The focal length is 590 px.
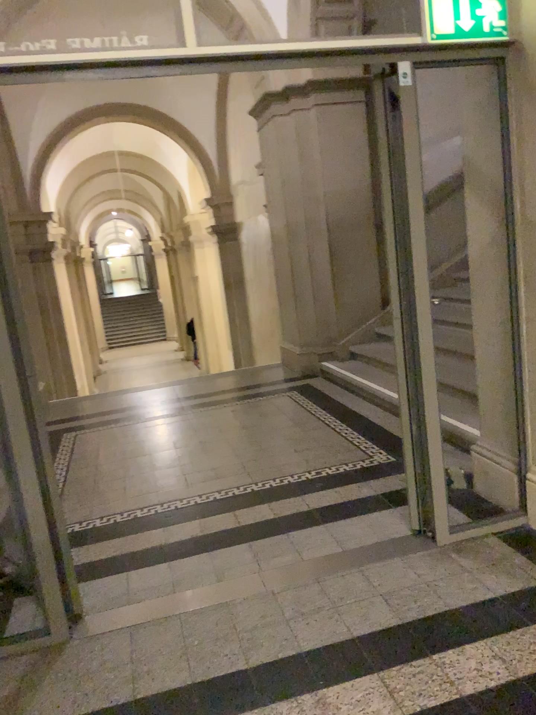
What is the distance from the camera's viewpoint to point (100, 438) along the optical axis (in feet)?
16.3

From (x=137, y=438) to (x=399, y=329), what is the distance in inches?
113

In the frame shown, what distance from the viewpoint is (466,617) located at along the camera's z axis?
7.19 feet

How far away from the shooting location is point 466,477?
327 centimetres

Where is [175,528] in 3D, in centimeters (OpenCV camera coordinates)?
(-49, 97, 322)

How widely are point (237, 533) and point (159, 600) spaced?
24.4 inches

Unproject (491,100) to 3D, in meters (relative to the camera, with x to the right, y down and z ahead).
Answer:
(0.96, -1.07, 2.54)

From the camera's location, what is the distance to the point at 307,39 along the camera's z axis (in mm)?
2299

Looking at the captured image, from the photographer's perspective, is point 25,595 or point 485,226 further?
point 485,226

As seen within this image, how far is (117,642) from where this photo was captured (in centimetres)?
232

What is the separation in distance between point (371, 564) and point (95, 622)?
121 cm

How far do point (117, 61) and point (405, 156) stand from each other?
1.19 m

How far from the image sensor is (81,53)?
2.10 m

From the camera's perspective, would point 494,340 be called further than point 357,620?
Yes

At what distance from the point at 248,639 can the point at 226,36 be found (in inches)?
89.2

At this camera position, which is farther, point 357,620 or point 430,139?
point 430,139

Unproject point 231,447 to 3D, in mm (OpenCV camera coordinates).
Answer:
(-262, 728, 4445)

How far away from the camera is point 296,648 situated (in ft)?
7.00

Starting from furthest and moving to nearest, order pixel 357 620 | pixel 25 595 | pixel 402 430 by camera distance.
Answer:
pixel 402 430
pixel 25 595
pixel 357 620

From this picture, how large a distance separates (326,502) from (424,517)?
2.14 ft

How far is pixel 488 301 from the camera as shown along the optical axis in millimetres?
2902

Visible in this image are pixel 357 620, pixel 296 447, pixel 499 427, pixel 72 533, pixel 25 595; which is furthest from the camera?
pixel 296 447

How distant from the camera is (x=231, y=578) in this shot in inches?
105
